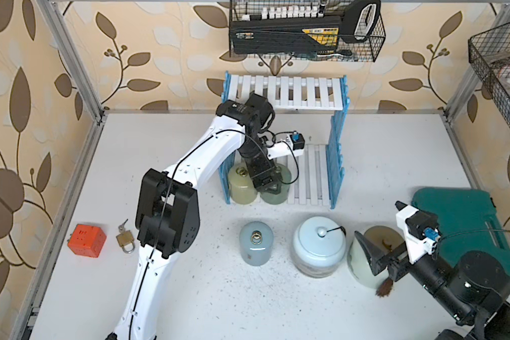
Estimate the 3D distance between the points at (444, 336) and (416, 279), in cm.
17.6
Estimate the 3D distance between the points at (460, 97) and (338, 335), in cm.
83.2
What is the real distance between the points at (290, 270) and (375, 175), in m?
0.387
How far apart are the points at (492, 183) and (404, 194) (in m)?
0.276
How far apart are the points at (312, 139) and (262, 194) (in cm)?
27.8
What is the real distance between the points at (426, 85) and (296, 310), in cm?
80.3
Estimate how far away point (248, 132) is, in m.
0.717
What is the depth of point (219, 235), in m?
0.956
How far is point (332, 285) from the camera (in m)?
0.873
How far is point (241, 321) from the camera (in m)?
0.827
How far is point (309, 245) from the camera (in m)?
0.820
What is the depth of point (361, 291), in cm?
86.6
